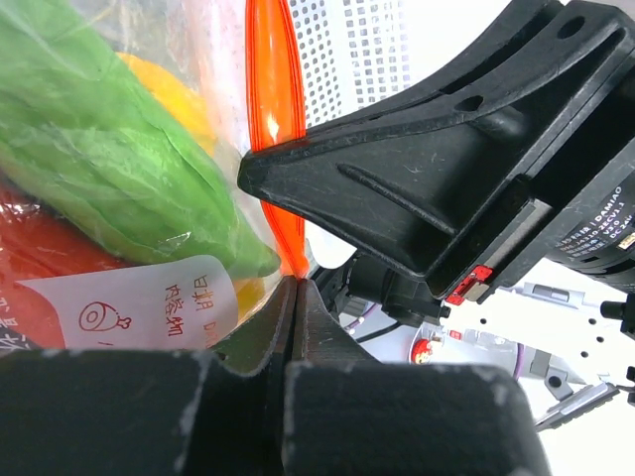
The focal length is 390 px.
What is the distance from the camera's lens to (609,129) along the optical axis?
0.116m

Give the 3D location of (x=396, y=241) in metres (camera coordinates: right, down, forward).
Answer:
(0.031, 0.000, 0.152)

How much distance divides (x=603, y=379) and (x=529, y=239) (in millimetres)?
365

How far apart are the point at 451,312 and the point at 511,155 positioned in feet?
1.188

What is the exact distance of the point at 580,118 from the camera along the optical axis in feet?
0.383

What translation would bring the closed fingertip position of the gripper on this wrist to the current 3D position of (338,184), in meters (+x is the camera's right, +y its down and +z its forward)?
(0.014, -0.037, -0.011)

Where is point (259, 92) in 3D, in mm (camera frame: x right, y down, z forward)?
(-18, -48, 125)

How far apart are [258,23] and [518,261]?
0.378ft

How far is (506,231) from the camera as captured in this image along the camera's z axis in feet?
0.419

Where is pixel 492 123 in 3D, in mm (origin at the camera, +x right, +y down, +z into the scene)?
(55, -37, 121)

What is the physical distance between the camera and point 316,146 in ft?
0.424

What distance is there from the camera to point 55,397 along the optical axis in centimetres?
3.1

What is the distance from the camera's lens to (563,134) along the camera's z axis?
0.119 metres

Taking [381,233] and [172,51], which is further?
[172,51]

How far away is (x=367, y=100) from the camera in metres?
0.462

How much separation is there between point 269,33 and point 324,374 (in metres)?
0.115

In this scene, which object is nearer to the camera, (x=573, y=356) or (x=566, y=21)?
(x=566, y=21)

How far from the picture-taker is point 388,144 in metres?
0.130

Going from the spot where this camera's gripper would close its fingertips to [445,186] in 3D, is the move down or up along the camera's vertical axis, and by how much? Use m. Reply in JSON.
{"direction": "up", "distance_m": 0.037}

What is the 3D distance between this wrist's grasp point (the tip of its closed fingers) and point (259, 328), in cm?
5.7

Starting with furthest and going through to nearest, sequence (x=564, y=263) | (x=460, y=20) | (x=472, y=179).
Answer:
(x=460, y=20), (x=564, y=263), (x=472, y=179)

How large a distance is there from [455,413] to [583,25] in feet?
0.410

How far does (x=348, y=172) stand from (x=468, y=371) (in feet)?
0.351

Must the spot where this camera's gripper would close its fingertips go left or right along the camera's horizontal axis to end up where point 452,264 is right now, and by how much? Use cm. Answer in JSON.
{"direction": "right", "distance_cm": 5.6}

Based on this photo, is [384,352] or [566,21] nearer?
[566,21]

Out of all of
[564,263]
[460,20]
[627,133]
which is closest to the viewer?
[627,133]

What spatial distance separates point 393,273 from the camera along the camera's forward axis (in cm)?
50.2
